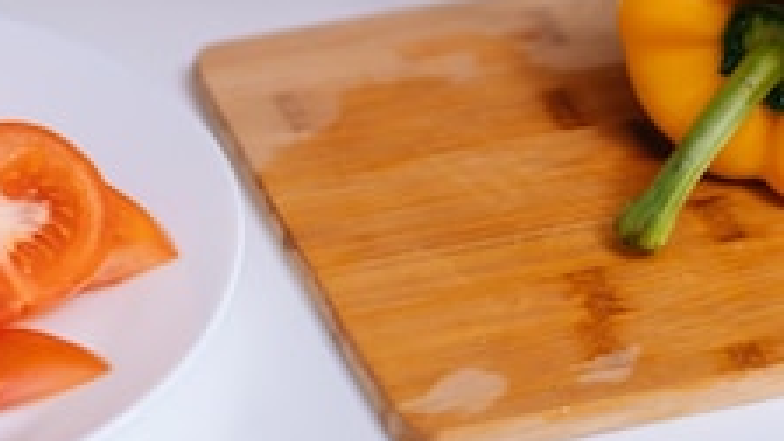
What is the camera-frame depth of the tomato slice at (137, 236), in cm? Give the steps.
Edge pixels: (105, 182), (105, 287)
Real size across the line of sight ≈ 3.8 cm
Size in the image = 287 - 182 = 105 px
Focal length ≈ 2630 px
Distance = focal length · real size / size in the image = 2630 · 3.8 / 105 = 95.2 cm
